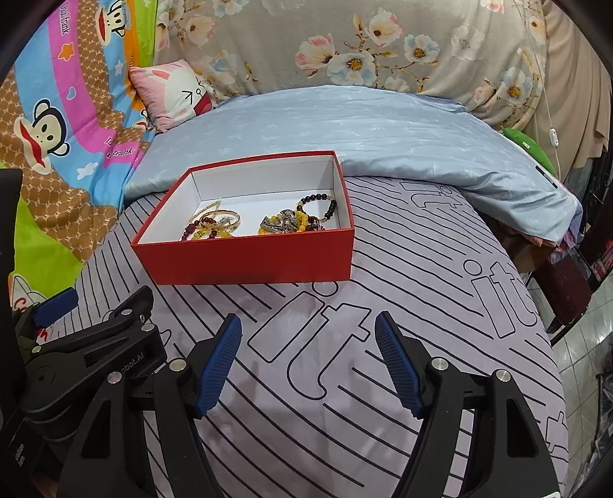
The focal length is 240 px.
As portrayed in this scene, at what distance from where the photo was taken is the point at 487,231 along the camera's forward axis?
0.919 ft

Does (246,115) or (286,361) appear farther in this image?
(246,115)

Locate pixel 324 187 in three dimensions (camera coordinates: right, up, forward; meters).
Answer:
(0.026, 0.108, 0.356)

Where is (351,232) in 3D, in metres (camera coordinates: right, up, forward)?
(0.035, 0.020, 0.191)

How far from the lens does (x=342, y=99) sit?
0.752 metres

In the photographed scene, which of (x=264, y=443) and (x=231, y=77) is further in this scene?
(x=231, y=77)

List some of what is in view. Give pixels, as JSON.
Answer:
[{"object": "dark stool", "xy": [567, 284]}]

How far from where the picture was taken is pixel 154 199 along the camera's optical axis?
1.294 ft

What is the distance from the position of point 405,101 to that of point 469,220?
773 mm

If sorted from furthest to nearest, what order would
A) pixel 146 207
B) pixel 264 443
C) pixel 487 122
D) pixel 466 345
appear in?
1. pixel 487 122
2. pixel 146 207
3. pixel 466 345
4. pixel 264 443

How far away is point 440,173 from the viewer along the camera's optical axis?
355 mm

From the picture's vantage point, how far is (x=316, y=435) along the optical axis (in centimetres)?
13.8

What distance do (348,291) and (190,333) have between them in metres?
0.159

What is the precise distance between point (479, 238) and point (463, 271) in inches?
3.33

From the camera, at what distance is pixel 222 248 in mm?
200

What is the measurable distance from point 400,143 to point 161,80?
90.3 centimetres

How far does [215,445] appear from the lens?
0.428 feet

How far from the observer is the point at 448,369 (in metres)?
0.067
